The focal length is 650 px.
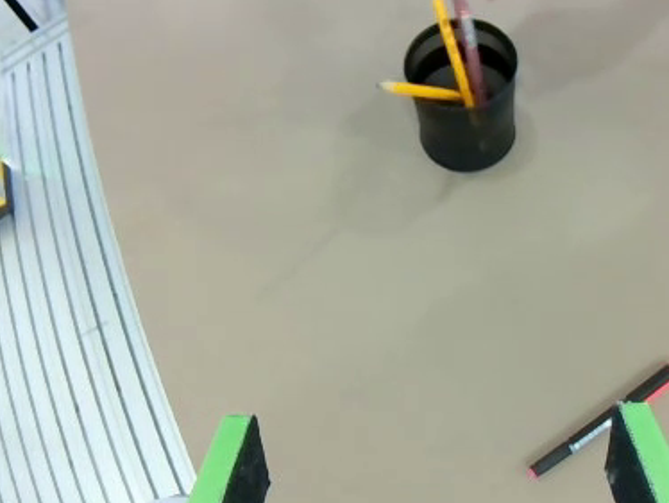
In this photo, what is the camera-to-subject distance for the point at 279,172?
22.19 inches

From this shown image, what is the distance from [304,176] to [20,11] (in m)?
0.93

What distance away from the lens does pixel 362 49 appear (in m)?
0.59

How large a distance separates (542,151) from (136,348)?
0.47 metres

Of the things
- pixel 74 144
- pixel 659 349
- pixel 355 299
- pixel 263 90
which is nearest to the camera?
pixel 659 349

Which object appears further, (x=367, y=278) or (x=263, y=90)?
(x=263, y=90)

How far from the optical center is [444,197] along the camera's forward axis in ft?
1.70

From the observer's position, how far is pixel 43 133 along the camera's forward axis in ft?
2.76

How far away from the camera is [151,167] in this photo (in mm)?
601

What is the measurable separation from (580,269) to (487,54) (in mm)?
182

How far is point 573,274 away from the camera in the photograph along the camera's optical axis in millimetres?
472

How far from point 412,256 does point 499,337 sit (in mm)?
94

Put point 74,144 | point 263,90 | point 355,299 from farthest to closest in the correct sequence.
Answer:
point 74,144 > point 263,90 > point 355,299

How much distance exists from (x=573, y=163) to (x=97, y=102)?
480 mm

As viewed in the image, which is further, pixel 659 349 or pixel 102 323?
pixel 102 323

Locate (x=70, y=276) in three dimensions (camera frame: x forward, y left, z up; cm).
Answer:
(74.7, 32.2, -3.1)

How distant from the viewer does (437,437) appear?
45.6 cm

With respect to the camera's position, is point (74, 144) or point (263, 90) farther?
point (74, 144)

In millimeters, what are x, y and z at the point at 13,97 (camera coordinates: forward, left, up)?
(894, 497, 228)

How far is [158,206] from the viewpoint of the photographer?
58.3cm

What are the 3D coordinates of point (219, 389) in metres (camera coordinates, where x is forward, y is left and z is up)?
(0.509, 0.094, -0.110)

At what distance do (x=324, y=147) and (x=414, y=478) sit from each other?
28.6 centimetres

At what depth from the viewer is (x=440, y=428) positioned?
1.501 feet
